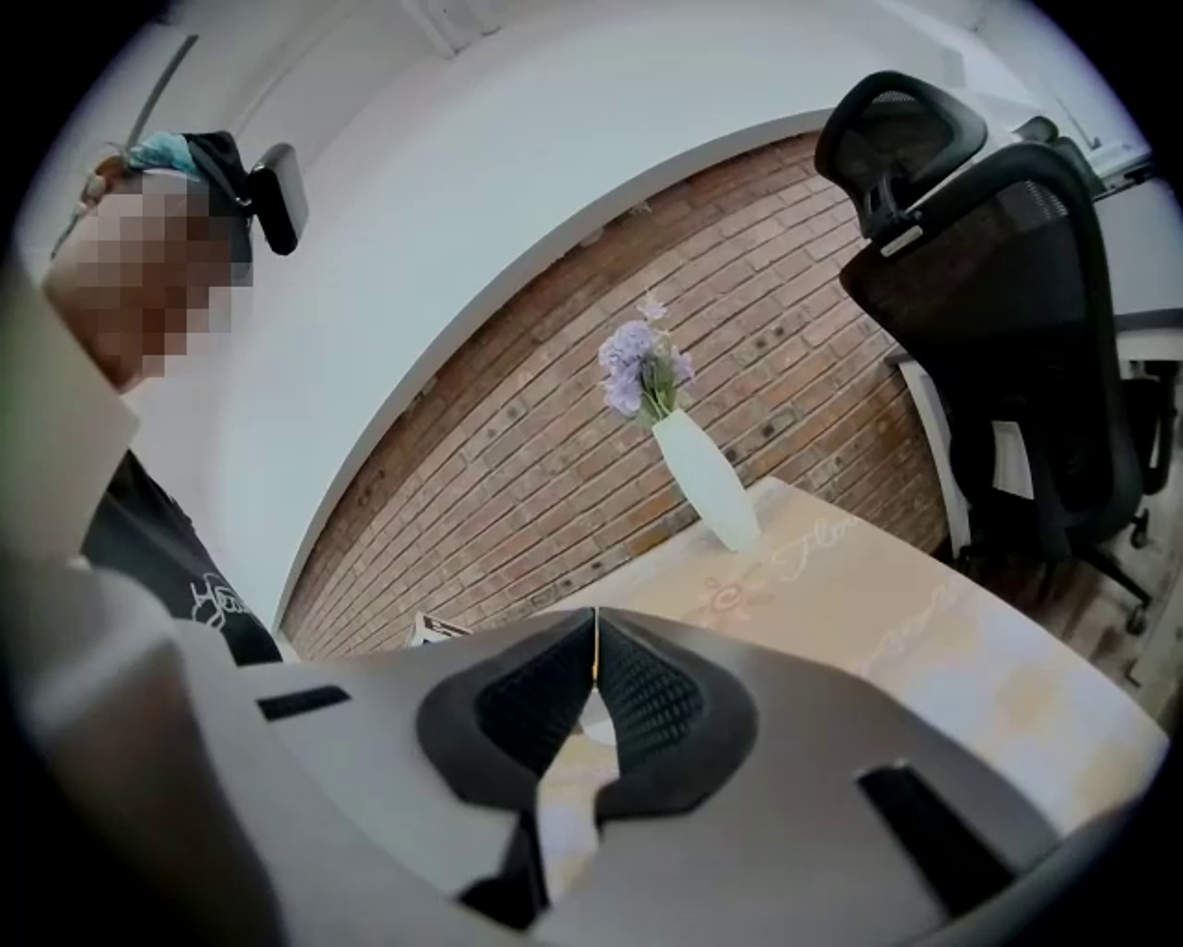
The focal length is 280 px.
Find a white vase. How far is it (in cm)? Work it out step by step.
Position in the image: (699, 468)
Edge pixels: (685, 497), (731, 466)
Span in the image = sqrt((731 - 685)^2 + (497 - 466)^2) = 55 px
Real span ≈ 7.3 cm
Depth = focal length * real span / span in the image = 280 * 7.3 / 55 = 37.2 cm
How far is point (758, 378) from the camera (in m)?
0.600
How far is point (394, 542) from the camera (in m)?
0.896
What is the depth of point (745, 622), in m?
0.246
